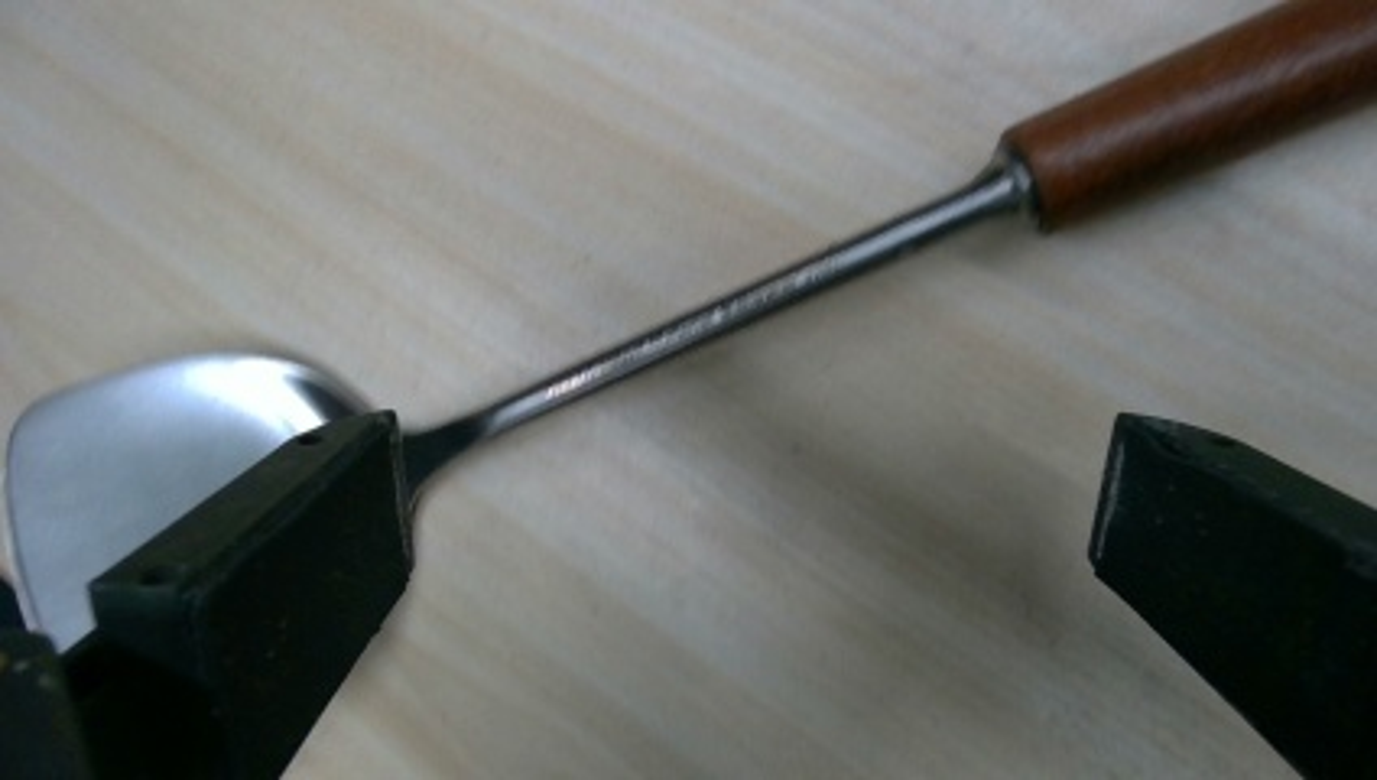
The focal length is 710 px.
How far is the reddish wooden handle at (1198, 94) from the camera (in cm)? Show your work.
Physical span ≈ 1.6 cm
Endpoints: (1180, 52), (1225, 156)
Span in the image = sqrt((1225 - 1180)^2 + (156 - 52)^2) = 113 px
Depth = focal length * physical span / span in the image = 710 * 1.6 / 113 = 10.1 cm
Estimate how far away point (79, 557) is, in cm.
18.6
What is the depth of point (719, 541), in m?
0.135
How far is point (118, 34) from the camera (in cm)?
17.3
